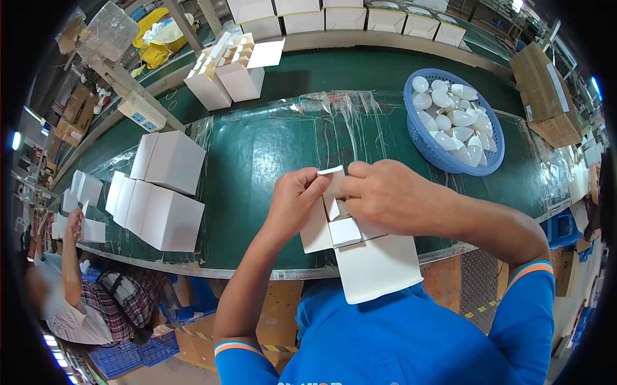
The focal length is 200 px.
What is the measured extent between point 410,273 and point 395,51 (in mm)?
708

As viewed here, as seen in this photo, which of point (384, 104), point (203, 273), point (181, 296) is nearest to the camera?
point (203, 273)

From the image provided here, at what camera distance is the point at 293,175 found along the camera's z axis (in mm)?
247

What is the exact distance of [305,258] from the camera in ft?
1.218

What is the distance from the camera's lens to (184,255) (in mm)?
381

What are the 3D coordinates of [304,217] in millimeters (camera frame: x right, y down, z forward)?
(-10, 25, 239)

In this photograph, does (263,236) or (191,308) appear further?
(191,308)

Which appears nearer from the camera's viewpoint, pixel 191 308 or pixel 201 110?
pixel 201 110

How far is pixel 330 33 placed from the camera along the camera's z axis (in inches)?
17.74

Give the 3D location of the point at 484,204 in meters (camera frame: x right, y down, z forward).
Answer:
(0.180, 0.008, 0.150)

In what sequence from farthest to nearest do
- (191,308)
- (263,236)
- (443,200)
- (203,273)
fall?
(191,308) → (203,273) → (263,236) → (443,200)

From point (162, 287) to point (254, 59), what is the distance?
0.977m

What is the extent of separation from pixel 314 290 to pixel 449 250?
32.9 cm

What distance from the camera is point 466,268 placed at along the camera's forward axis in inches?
39.04

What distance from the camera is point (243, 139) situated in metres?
0.444

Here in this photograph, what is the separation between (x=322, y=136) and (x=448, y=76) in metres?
0.376

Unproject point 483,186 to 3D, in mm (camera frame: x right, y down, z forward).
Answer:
(445, -26, 372)

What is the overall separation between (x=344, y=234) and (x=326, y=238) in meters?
0.026

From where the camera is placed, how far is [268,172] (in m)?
0.408

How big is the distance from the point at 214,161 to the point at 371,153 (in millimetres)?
368

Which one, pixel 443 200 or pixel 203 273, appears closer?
pixel 443 200

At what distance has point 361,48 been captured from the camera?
52.5 cm

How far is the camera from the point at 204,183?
0.423m
